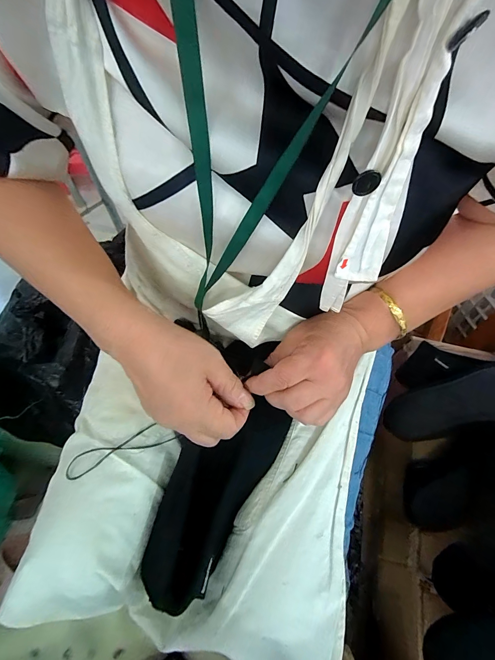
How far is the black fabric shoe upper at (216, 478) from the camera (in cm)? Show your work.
Opposite edges: (276, 343), (158, 610)
Physical size ≈ 27.5 cm
Size in the image = √((276 − 158)² + (610 − 343)²) = 292 px
Focal length ≈ 320 px
Depth = focal length × physical size / size in the image = 320 × 27.5 / 292 = 30.1 cm
